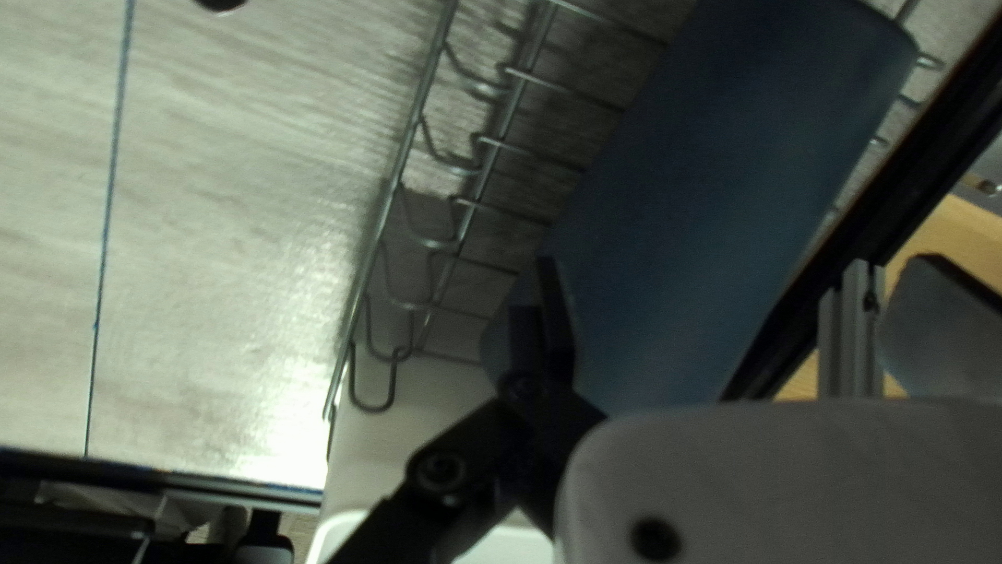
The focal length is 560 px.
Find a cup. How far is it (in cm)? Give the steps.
Position in the image: (699, 198)
Opposite edges: (613, 135), (805, 250)
Size in pixels = sqrt((805 - 613)^2 + (250 - 135)^2) = 224 px
True size: about 7.5 cm
Depth = focal length * true size / size in pixels = 560 * 7.5 / 224 = 18.8 cm
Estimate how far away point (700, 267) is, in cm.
18.0
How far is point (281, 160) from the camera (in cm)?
22.2
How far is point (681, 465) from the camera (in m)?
0.076
